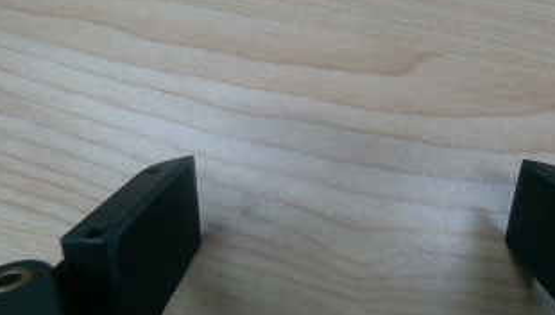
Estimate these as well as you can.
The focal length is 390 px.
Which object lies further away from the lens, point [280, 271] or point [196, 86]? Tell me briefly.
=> That would be point [196, 86].
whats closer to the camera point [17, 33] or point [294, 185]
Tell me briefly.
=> Should be point [294, 185].
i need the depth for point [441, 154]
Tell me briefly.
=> Estimated at 4.2 inches.
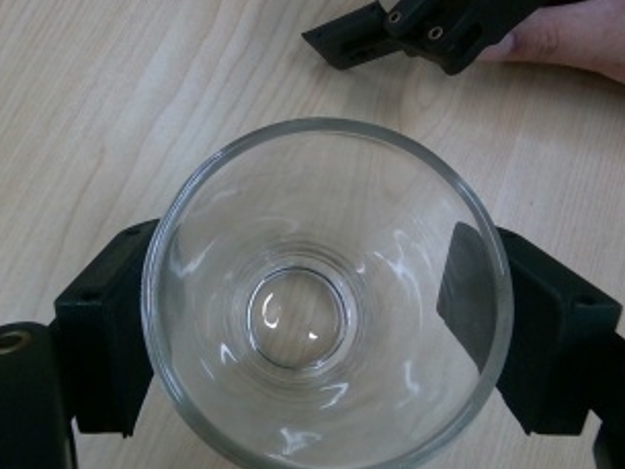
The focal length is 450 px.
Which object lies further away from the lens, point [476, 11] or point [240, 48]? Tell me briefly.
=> That would be point [240, 48].
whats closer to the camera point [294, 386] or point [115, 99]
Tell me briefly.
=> Should be point [294, 386].
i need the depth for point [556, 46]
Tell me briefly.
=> Estimated at 7.4 inches.
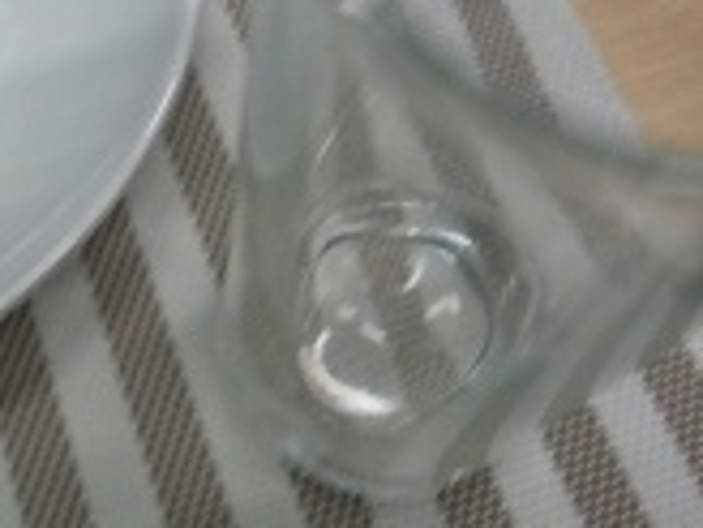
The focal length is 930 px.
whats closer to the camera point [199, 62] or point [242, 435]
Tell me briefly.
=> Should be point [242, 435].
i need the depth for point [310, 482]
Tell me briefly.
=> Estimated at 6.4 inches.
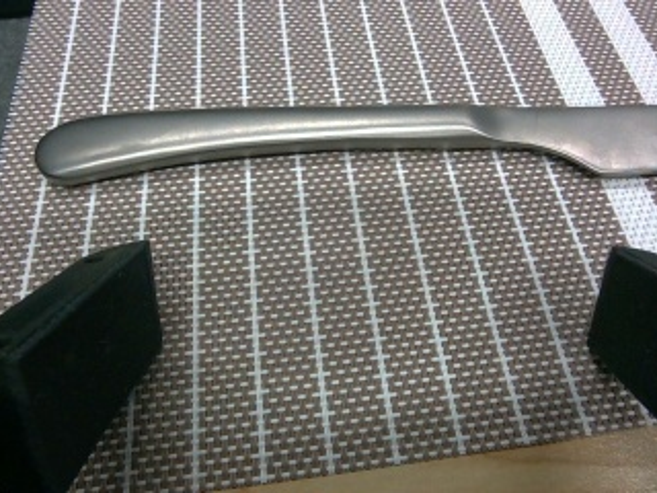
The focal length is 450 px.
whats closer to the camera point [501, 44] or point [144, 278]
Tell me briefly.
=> Should be point [144, 278].
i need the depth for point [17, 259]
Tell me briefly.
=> Estimated at 4.1 inches.
